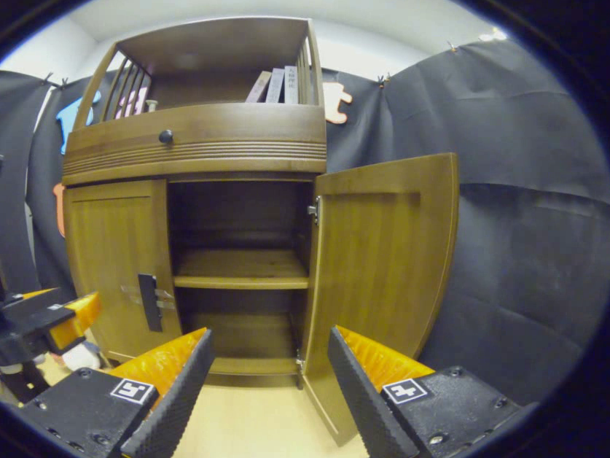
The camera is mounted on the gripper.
Find the small round knob and give the pixel.

(x=165, y=136)

